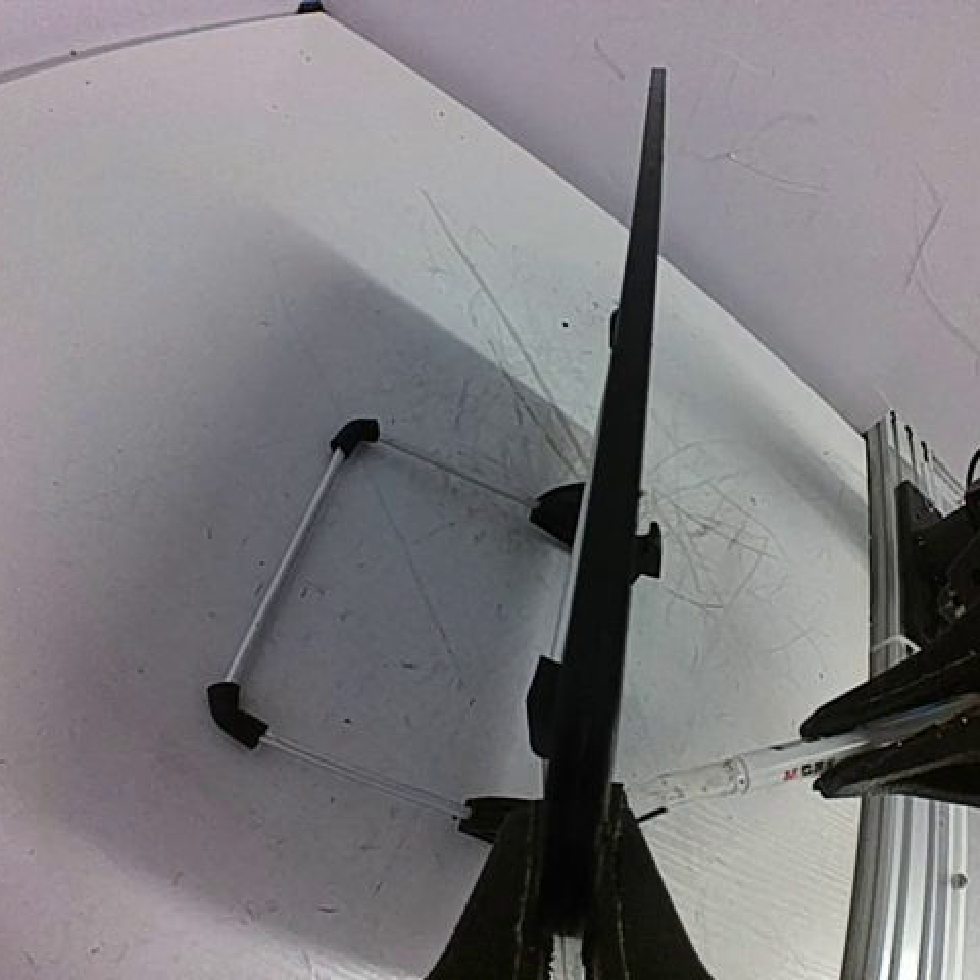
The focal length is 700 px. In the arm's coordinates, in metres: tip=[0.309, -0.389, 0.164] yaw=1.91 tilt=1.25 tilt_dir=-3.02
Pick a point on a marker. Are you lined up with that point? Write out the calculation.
Marker: pixel (756, 772)
Spot straight below the gripper: (321, 904)
Error right in the picture ≈ 0.061 m
Error up in the picture ≈ 0.024 m
Picture right, in the arm's axes = (cos(yaw), sin(yaw)) = (cos(1.91), sin(1.91)) = (-0.333, 0.943)
Picture up, in the arm's axes = (-sin(yaw), cos(yaw)) = (-0.943, -0.333)
Move = error right × picture right + error up × picture up = 0.061 × (-0.333, 0.943) + 0.024 × (-0.943, -0.333) = (-0.043, 0.050) m
Goal = tip + move = (0.309, -0.389) + (-0.043, 0.050) = (0.266, -0.339) m
Length of the move = √((-0.043)² + 0.050²) = 0.066 m
Lined up (within 0.02 m)? 0.066 ≥ 0.02, so no
